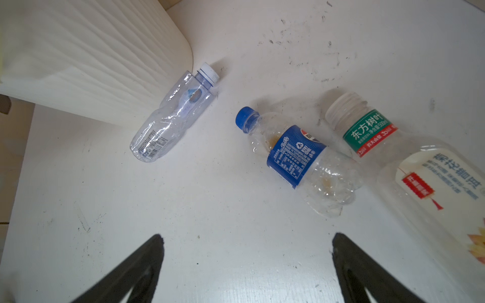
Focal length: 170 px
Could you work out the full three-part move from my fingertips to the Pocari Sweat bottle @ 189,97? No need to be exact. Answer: 9 cm left; 4 cm up; 21 cm forward
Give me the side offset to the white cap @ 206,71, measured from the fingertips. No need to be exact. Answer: 7 cm left
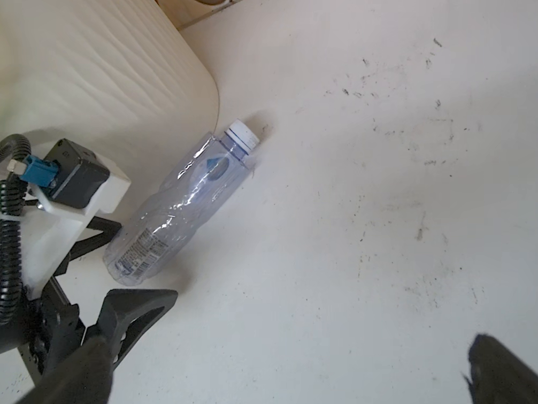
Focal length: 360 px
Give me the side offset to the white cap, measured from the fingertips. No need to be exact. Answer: 5 cm left
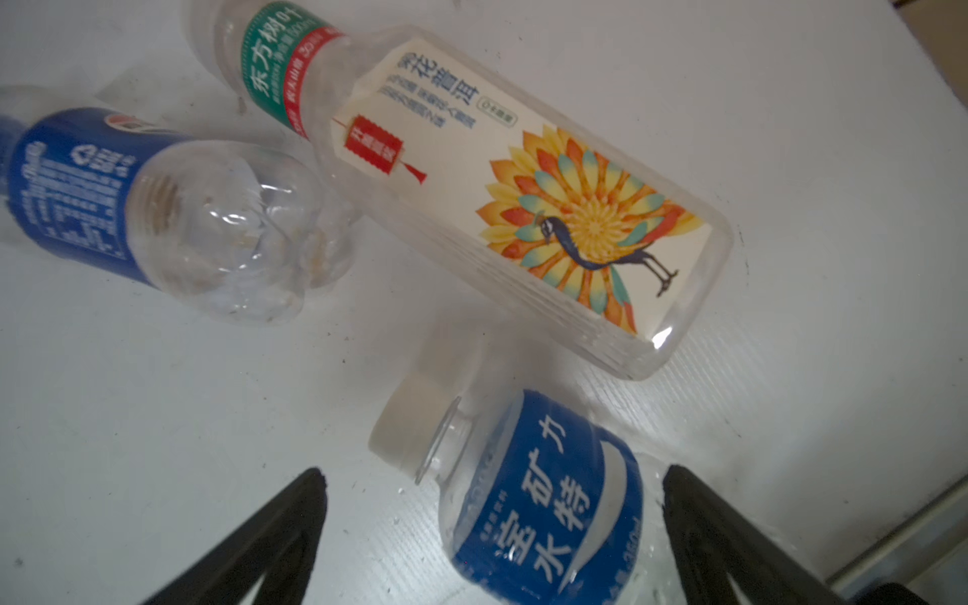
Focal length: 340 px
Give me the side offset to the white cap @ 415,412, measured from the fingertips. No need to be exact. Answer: 4 cm left
